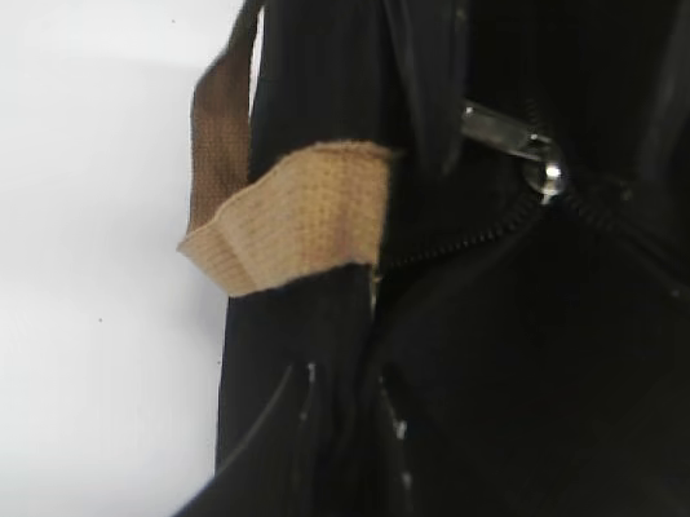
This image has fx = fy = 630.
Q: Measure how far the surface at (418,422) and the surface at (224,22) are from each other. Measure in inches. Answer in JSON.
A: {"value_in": 10.1}
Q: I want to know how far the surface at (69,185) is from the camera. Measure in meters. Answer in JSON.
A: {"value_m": 0.272}
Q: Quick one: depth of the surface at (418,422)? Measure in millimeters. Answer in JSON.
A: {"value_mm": 94}
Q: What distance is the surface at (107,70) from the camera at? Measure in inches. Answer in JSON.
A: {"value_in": 11.5}
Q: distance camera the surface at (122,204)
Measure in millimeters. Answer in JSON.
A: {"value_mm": 269}
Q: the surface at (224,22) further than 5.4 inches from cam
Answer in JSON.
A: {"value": true}
